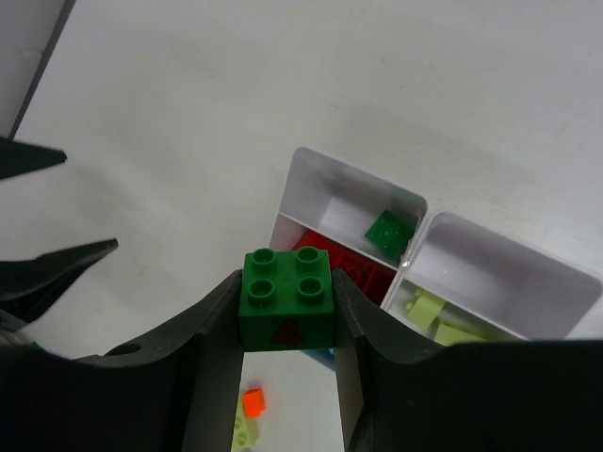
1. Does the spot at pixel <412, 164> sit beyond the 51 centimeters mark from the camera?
No.
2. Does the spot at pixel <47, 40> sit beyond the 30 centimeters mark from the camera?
Yes.
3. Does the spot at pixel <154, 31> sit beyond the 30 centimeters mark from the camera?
Yes.
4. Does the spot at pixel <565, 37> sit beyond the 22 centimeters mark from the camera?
Yes.
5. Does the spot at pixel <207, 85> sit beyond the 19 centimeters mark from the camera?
Yes.
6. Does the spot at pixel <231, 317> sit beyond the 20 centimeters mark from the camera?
No.
